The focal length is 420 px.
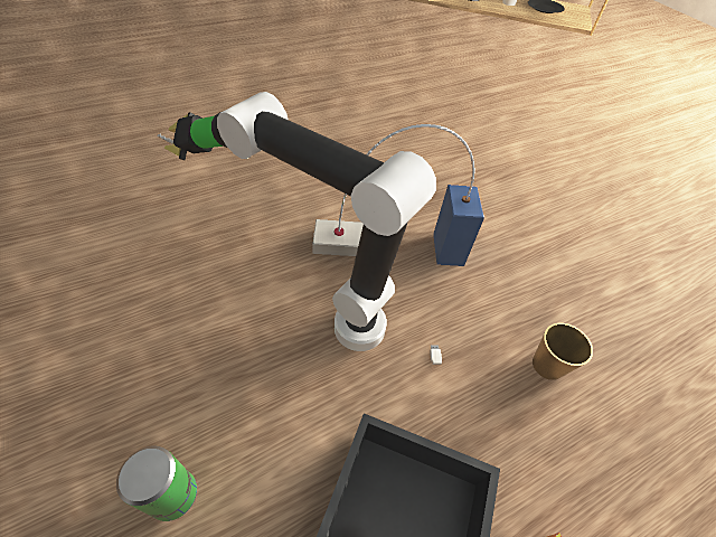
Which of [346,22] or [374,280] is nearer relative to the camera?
[374,280]

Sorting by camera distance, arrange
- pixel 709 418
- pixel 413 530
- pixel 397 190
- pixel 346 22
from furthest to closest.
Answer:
pixel 346 22 → pixel 709 418 → pixel 413 530 → pixel 397 190

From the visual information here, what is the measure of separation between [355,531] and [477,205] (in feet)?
1.902

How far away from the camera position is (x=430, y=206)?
1007mm

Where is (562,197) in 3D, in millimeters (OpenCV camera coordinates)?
(515, -179, 1060)

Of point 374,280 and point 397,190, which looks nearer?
point 397,190

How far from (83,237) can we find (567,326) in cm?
95.9

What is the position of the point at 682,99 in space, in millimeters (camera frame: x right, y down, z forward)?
(1103, -575, 1427)

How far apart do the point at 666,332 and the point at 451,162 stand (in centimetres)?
61.6

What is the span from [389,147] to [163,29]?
3.277 feet

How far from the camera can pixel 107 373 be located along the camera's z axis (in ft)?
2.293

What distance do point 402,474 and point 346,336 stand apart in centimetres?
23.4

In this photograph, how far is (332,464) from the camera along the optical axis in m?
0.633

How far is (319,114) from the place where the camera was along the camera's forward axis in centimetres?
122.2

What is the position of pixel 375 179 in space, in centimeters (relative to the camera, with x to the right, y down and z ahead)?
(1.9, -9.9, 46.6)

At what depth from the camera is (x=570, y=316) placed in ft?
2.733

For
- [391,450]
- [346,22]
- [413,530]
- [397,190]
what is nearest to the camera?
[397,190]

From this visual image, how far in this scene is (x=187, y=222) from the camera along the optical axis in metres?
0.923

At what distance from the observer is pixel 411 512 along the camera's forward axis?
0.597m

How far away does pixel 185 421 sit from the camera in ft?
2.161

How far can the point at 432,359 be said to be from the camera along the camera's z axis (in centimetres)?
74.4

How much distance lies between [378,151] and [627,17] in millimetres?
1577
